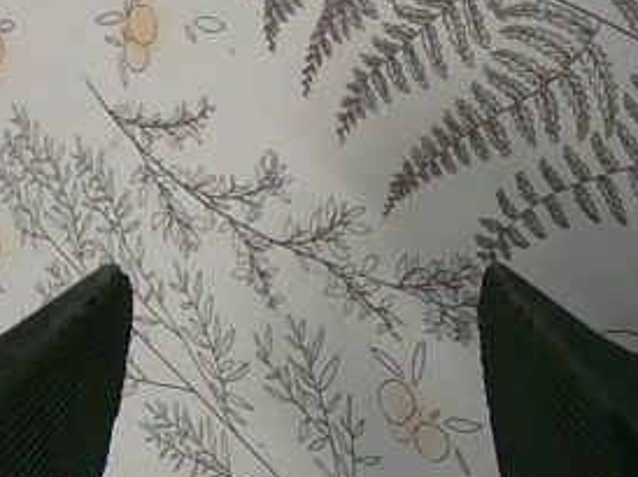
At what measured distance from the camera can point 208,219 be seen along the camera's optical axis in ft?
0.701

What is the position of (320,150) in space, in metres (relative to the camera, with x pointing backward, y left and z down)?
(-0.191, 0.000, -0.019)

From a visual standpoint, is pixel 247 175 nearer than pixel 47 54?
Yes

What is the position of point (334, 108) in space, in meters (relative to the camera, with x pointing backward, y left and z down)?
(-0.187, -0.003, -0.027)

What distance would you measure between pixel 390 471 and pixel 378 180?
62mm

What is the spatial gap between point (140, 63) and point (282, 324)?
71 mm

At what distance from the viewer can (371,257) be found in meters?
0.189

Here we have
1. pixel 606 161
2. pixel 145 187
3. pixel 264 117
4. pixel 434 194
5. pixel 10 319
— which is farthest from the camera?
pixel 10 319

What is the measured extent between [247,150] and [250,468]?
0.251 ft

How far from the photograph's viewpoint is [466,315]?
178 mm

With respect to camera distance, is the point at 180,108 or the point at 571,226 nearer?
the point at 571,226

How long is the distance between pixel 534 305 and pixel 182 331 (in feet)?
0.396

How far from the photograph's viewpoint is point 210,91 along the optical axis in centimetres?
20.6

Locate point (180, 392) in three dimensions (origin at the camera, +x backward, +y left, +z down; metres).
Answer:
(-0.231, 0.035, 0.038)

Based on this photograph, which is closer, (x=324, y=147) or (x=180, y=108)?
(x=324, y=147)

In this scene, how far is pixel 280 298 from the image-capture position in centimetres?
20.6

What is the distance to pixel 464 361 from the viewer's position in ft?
0.591

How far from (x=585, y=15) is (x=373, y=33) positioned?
0.043 metres

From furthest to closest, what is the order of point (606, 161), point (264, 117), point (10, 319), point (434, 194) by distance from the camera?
point (10, 319) → point (264, 117) → point (434, 194) → point (606, 161)

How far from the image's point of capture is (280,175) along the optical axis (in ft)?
0.652

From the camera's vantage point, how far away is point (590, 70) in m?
0.154

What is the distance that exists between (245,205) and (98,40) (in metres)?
0.060

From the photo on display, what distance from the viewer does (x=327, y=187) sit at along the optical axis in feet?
0.628
